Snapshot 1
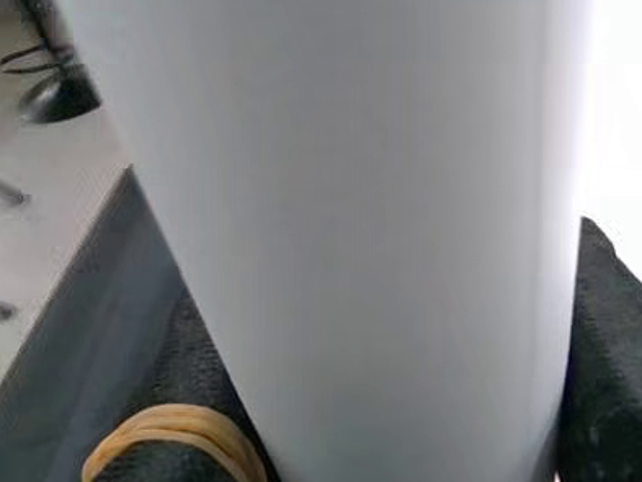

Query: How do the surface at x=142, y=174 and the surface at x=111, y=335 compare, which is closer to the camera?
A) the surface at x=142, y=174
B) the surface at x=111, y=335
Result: A
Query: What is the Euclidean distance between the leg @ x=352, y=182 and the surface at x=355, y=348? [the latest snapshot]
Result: 1.5 centimeters
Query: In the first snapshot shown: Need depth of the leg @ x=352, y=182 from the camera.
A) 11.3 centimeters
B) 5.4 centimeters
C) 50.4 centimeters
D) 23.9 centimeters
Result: B
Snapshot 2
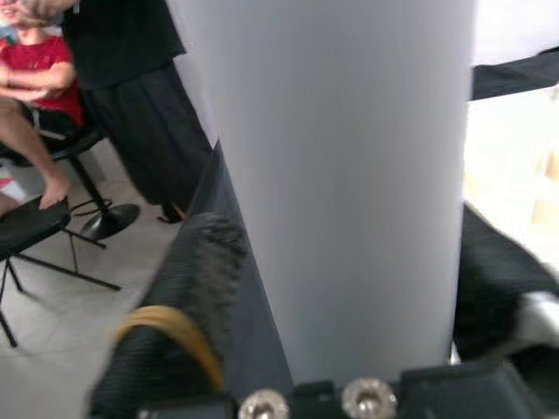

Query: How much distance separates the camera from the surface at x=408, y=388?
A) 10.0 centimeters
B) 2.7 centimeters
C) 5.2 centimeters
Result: C
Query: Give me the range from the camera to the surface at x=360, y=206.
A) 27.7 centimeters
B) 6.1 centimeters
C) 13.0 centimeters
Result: B
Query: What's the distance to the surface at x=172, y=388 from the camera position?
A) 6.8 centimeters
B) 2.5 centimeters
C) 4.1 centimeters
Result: A
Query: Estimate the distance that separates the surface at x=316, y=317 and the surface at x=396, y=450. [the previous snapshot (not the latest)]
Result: 1.4 centimeters
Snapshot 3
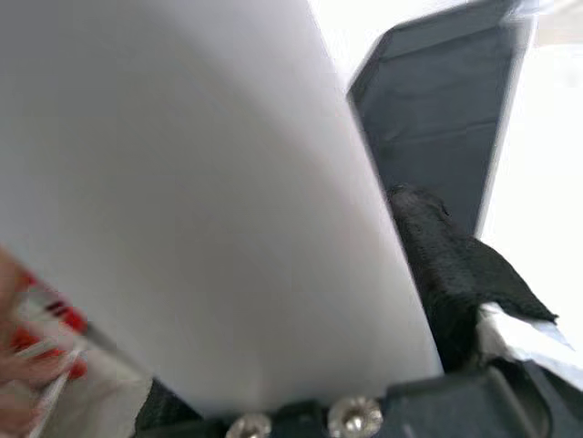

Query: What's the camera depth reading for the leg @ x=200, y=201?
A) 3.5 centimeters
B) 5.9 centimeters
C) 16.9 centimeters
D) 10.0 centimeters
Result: B
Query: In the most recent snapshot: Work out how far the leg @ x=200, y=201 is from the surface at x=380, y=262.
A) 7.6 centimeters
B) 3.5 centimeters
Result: B
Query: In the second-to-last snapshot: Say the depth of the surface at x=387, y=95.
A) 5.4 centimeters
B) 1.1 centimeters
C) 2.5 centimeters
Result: A
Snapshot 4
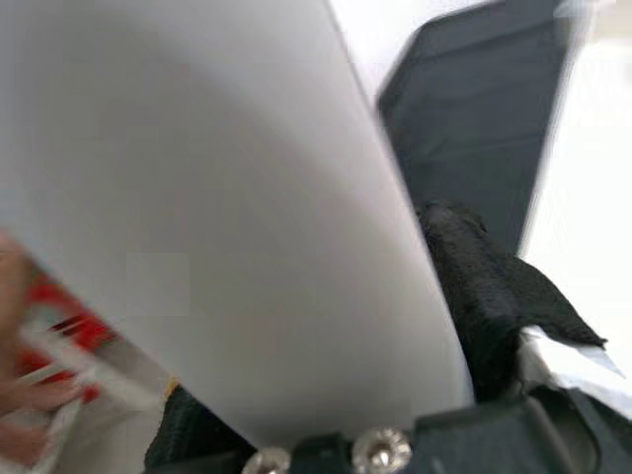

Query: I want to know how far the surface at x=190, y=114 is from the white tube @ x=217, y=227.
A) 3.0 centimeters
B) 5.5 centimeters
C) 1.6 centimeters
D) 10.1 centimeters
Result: C
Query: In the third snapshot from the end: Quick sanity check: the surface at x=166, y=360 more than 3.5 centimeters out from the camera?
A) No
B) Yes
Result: B
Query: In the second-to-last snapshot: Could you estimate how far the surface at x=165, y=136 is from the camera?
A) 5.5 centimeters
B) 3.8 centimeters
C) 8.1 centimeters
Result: A
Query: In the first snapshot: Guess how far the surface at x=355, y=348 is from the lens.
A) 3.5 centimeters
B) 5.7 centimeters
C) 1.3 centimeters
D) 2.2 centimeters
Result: B
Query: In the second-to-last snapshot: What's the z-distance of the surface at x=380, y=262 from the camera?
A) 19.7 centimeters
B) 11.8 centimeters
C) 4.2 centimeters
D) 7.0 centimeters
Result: D
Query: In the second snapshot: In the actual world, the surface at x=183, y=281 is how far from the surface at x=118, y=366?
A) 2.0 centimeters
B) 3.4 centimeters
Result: A
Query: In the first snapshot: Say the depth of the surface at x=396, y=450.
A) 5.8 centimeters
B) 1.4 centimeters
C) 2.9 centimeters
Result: A
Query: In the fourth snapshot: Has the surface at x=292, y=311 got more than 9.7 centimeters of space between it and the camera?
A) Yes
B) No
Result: B
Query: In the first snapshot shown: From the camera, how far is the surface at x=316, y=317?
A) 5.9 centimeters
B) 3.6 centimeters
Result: A
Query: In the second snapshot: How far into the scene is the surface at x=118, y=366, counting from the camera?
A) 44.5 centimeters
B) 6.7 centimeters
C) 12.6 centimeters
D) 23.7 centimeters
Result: B
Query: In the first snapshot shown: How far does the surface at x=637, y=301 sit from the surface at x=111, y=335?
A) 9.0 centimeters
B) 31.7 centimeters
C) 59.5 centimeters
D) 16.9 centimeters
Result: B
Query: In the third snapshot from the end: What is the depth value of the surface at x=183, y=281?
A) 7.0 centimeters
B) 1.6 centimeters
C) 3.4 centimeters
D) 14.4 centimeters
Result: A
